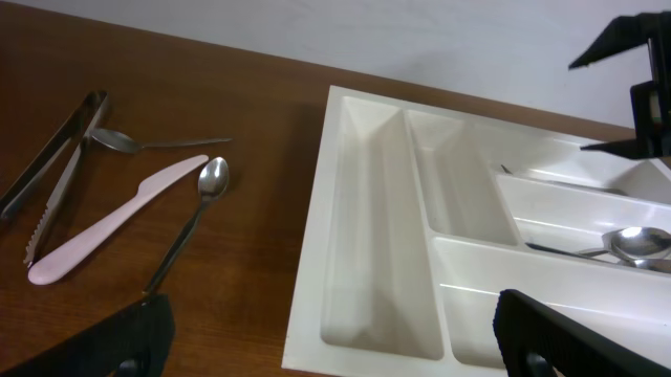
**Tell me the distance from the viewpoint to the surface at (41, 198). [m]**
It's 0.27 m away.

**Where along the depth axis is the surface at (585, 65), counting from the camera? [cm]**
Roughly 38 cm.

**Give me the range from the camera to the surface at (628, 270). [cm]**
Its depth is about 27 cm.

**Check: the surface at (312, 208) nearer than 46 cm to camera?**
yes

